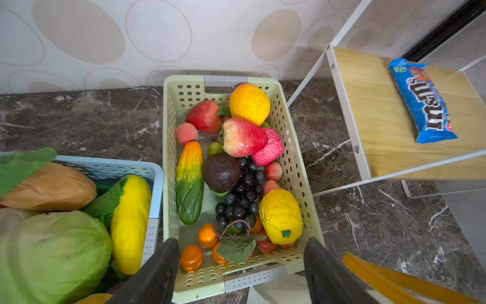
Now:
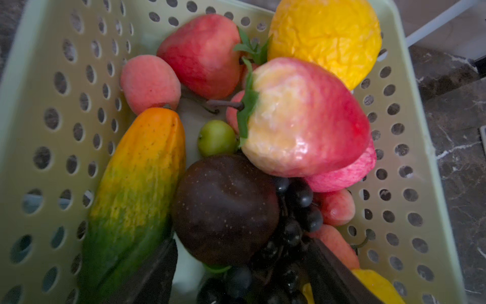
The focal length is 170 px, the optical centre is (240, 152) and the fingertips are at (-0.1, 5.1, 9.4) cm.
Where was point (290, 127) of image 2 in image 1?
[235, 139]
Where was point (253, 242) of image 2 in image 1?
[230, 178]
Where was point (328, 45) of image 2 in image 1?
[246, 110]
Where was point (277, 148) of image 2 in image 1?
[232, 146]
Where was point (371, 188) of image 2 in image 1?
[285, 159]
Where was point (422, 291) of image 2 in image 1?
[304, 200]
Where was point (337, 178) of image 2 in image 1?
[264, 155]
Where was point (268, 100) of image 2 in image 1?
[227, 132]
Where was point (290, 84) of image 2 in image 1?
[232, 127]
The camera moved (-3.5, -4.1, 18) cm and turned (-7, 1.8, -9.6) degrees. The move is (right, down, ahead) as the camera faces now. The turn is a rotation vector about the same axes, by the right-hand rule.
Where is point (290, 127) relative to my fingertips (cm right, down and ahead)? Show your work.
Match in image 1: (235, 139)
Lens distortion: small, but non-square pixels can throw off triangulation
Estimated depth ≈ 7.6 cm
Right of the camera = (x − centre x) × depth ÷ focal length = (290 − 240) × 7.6 ÷ 170 = 2.2 cm
Down from the camera = (y − centre y) × depth ÷ focal length = (127 − 152) × 7.6 ÷ 170 = -1.1 cm
From the fingertips = (right, down, depth) − fingertips = (2.2, -1.1, 7.6) − (-0.1, 5.1, 9.4) = (2.3, -6.2, -1.8) cm
Between the fingers? no
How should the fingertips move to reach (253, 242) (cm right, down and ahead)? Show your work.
Match in image 1: (230, 178)
Lens distortion: small
Corrected for the turn = (230, 178) rotated by (7, -1.8, 9.6) degrees = (222, 155)
Parallax in y = 155 − 242 = -87 px
Pixels from centre = 155 − 152 = 3 px
Depth = (focal length × move down − pixels from centre × move ahead) ÷ parallax = (170 × (-4.1) − 3 × 18) ÷ (-87) = (-697 − 54) ÷ (-87) = -751 ÷ (-87) = 8.6 cm
Right of the camera ≈ 0.6 cm
Down from the camera ≈ 4.3 cm
From the fingertips = (right, down, depth) − fingertips = (0.6, 4.3, 8.6) − (-0.1, 5.1, 9.4) = (0.7, -0.8, -0.8) cm
Between the fingers? maybe
